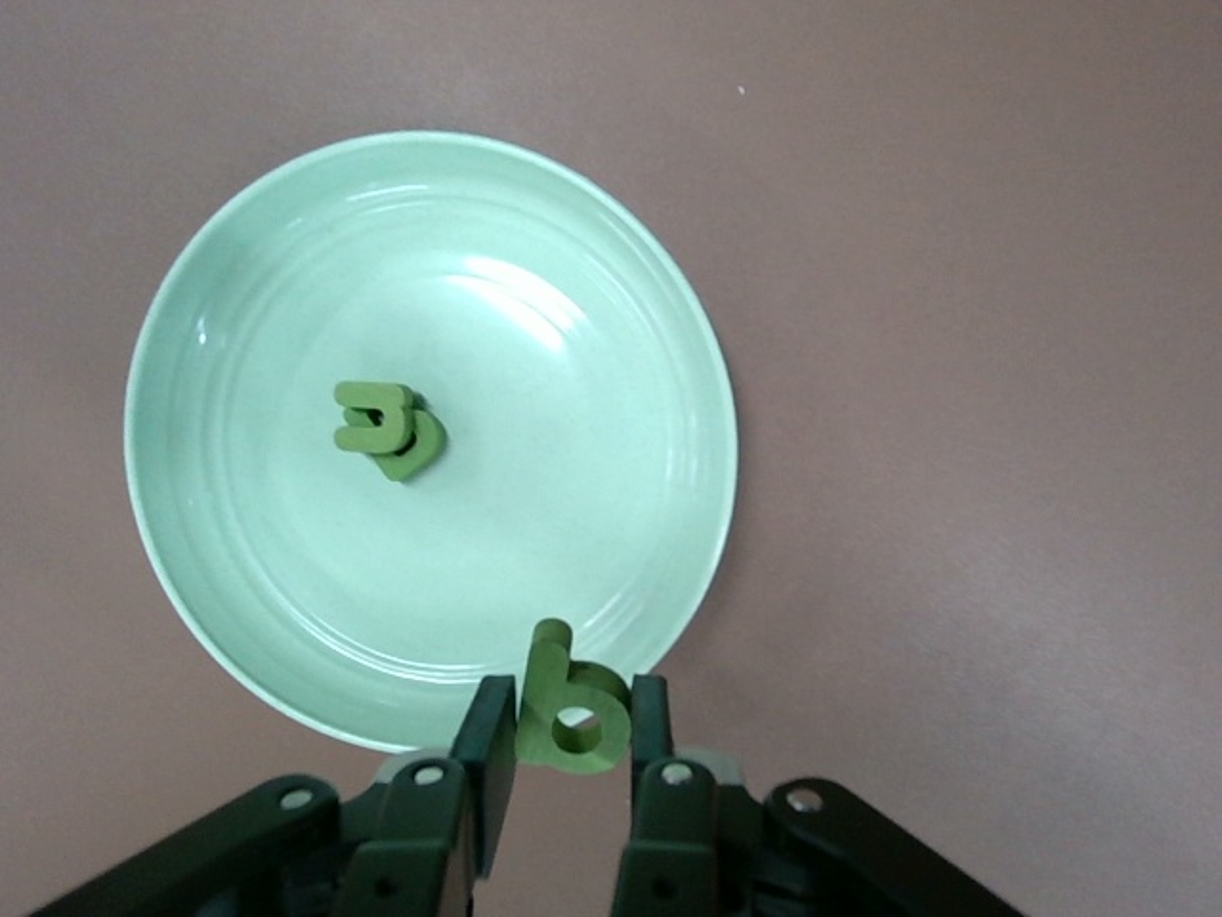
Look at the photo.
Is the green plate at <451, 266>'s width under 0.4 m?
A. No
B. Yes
B
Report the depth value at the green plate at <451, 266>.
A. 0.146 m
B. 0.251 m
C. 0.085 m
B
